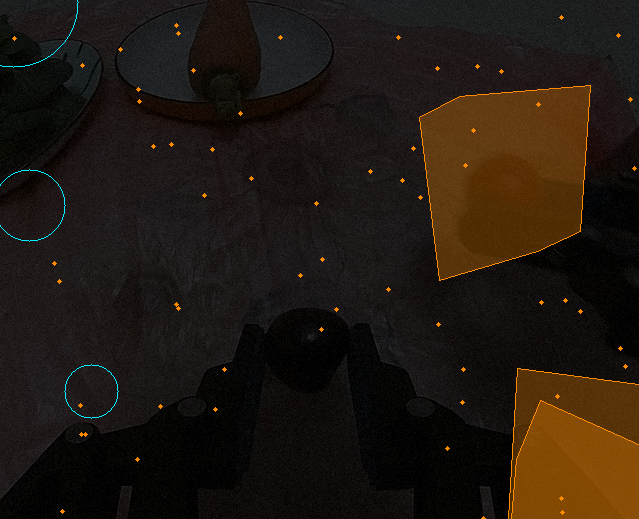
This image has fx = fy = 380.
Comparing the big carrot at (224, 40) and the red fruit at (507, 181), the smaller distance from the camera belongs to the red fruit.
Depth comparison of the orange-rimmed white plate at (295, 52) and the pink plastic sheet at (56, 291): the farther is the orange-rimmed white plate.
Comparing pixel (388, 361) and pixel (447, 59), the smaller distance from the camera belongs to pixel (388, 361).
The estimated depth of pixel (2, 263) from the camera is 15 cm.
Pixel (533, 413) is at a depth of 16 cm.
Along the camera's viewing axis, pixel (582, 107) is 29 cm out.
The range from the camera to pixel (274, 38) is 28 cm.
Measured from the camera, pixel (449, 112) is 26 cm away.
